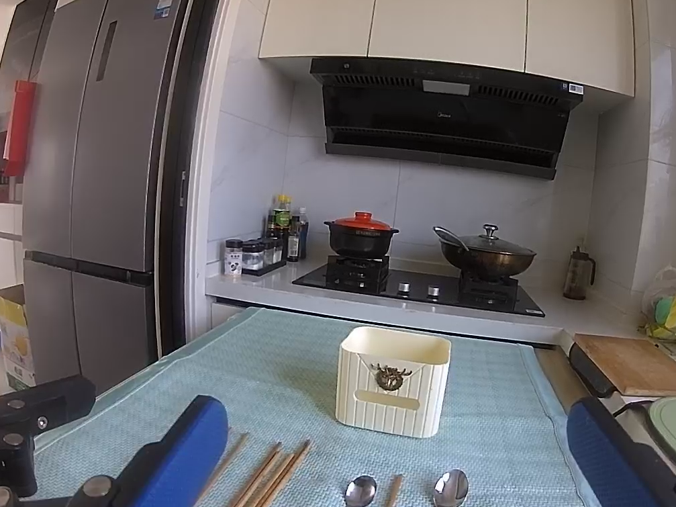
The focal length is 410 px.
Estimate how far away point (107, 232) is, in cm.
111.0
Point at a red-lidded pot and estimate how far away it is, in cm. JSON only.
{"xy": [359, 236], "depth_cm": 131.2}
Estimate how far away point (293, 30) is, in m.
1.18
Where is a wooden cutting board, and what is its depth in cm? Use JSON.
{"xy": [638, 369], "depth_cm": 70.8}
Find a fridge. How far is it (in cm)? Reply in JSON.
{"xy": [98, 130], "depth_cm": 106.4}
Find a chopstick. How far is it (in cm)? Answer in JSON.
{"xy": [396, 481], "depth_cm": 47.9}
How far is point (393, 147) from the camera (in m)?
1.49
